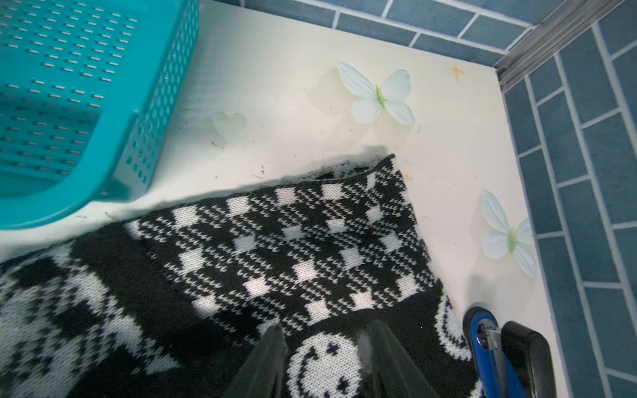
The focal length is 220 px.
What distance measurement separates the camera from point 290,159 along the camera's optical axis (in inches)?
9.69

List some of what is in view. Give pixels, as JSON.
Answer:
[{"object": "teal basket", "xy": [155, 103]}]

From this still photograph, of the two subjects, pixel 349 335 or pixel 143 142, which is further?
pixel 349 335

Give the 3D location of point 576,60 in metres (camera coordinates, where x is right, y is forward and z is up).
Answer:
(0.348, 0.302, 0.182)

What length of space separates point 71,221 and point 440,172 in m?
0.385

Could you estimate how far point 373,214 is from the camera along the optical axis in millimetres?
246

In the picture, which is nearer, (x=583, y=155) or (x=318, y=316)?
(x=318, y=316)

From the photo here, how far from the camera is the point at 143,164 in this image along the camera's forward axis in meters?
0.182

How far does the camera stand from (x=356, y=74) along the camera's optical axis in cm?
29.9

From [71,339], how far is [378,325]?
215 millimetres

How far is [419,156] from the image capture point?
0.957 ft

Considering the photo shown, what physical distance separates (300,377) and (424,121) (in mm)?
316

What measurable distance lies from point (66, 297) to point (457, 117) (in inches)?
17.93

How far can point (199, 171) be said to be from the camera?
22.0 centimetres

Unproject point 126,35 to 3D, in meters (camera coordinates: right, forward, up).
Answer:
(-0.201, 0.233, 0.164)

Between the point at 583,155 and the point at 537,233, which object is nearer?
the point at 583,155

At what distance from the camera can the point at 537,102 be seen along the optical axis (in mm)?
344

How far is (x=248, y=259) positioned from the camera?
19.3cm
